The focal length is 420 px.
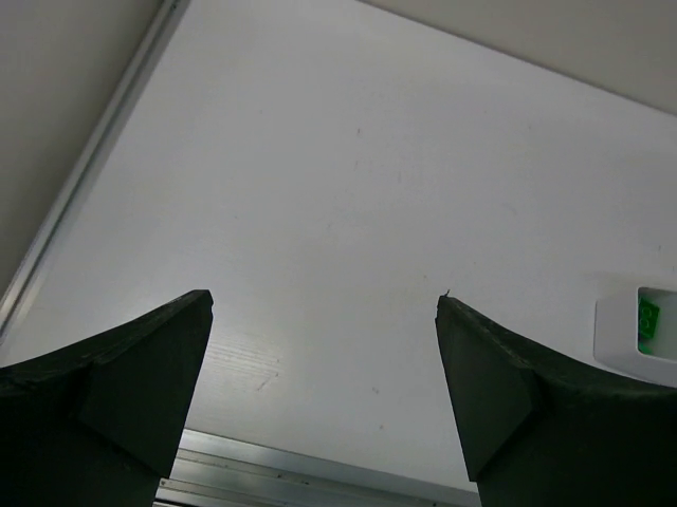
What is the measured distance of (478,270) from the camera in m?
0.56

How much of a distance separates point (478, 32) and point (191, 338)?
76.7 cm

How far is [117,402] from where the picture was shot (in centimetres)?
8.8

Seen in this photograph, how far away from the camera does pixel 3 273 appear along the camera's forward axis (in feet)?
1.51

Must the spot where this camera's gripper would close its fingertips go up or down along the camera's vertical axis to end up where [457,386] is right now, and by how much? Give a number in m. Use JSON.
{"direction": "down", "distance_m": 0.022}

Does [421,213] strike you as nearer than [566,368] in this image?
No

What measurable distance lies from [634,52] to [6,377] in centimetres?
89.3

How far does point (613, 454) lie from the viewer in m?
0.06

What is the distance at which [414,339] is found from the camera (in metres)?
0.51

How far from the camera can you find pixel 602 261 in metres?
0.62

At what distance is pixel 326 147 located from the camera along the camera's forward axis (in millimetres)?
583

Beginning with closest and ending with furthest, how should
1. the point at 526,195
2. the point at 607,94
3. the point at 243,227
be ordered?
the point at 243,227 < the point at 526,195 < the point at 607,94

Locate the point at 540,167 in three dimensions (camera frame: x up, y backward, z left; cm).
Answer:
(14.3, -65.4, -31.9)

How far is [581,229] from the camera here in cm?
62.8

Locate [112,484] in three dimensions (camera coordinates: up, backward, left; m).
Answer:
(-0.048, -0.087, 0.048)

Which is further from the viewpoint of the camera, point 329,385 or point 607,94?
point 607,94

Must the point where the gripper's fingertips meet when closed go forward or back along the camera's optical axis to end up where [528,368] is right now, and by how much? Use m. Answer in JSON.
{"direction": "back", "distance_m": 0.068}

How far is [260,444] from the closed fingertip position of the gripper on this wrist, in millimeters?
353

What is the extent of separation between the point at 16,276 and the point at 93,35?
1.043ft

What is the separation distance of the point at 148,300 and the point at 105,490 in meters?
0.41

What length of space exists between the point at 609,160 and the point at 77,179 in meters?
0.80

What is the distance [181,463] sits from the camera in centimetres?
42.1

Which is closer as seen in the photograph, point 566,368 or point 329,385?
point 566,368

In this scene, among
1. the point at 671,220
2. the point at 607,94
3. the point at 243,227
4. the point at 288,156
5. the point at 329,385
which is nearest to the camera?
the point at 329,385

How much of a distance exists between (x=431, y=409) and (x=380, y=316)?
0.12 m

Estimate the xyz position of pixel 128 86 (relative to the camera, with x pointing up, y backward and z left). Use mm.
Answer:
(237, -568, 290)

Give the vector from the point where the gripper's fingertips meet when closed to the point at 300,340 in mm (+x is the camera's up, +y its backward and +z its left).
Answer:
(-80, -335, 38)
